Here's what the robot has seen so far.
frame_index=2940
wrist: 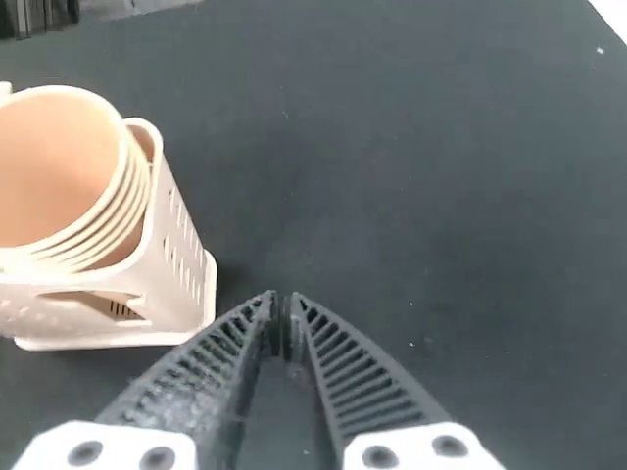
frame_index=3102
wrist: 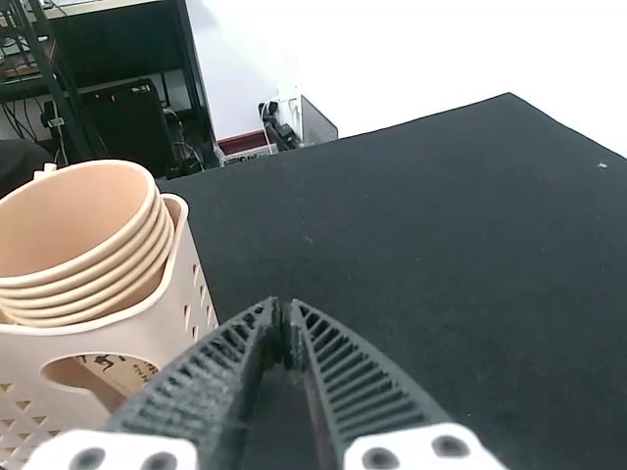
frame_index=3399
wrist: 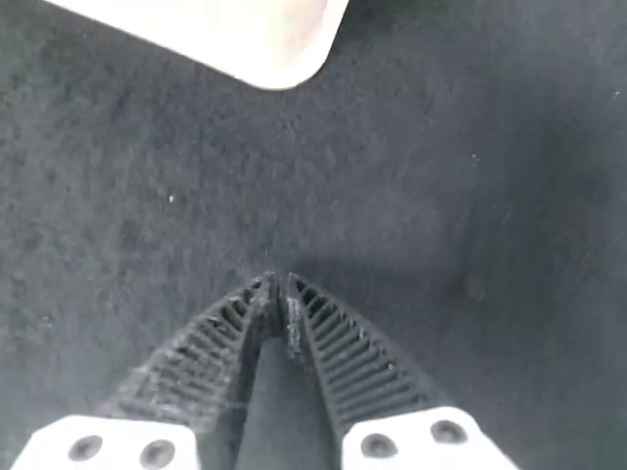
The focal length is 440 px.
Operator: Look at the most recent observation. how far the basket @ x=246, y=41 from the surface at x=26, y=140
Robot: The actual distance between the basket @ x=246, y=41 and the surface at x=26, y=140 is close to 7.8 cm.
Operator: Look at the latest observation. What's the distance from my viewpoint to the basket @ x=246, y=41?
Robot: The basket @ x=246, y=41 sits 14.6 cm from the camera.
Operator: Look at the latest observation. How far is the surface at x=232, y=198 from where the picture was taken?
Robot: Looking through the camera, the surface at x=232, y=198 is about 14.9 cm away.
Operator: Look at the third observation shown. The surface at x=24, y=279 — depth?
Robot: Looking through the camera, the surface at x=24, y=279 is about 13.4 cm away.
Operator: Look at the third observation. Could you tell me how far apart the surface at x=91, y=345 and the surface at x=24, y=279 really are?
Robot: A straight line from the surface at x=91, y=345 to the surface at x=24, y=279 would be 2.8 cm long.
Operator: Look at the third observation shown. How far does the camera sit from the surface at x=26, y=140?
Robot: Measured from the camera, the surface at x=26, y=140 is 14.3 cm away.
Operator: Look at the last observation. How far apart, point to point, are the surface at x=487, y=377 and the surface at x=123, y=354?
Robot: The segment joining the surface at x=487, y=377 and the surface at x=123, y=354 has a length of 12.0 cm.
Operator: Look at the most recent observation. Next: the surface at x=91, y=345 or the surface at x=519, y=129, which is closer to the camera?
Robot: Comparing the surface at x=91, y=345 and the surface at x=519, y=129, the smaller distance from the camera belongs to the surface at x=91, y=345.
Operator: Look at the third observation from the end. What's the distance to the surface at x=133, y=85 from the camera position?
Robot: Measured from the camera, the surface at x=133, y=85 is 41.5 cm away.
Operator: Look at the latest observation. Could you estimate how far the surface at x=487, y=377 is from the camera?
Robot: The surface at x=487, y=377 sits 15.3 cm from the camera.
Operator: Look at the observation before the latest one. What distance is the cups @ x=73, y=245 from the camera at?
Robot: The camera is separated from the cups @ x=73, y=245 by 21.9 cm.
